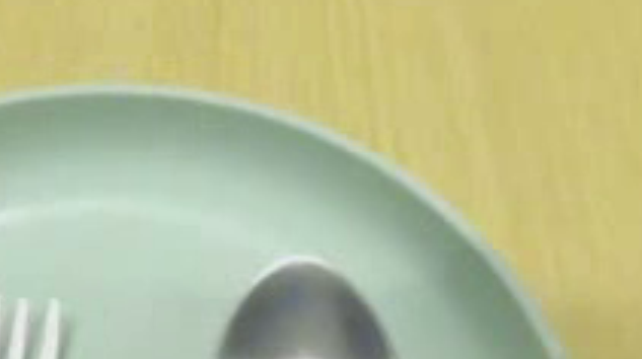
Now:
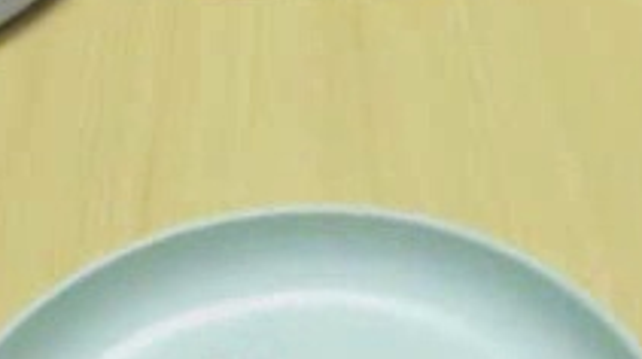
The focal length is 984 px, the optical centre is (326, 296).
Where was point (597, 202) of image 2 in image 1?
[493, 89]
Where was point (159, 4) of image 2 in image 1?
out of view
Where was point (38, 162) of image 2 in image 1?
out of view
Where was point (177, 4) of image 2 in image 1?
out of view
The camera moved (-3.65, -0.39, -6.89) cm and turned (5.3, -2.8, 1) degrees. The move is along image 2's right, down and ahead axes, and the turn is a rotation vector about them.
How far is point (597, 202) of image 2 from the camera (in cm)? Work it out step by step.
In image 1: (493, 89)
Lens distortion: too large to triangulate
Depth by eye ≈ 32.7 cm
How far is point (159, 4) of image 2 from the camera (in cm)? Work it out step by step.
In image 1: out of view, so can't triangulate
Depth by eye ≈ 43.0 cm
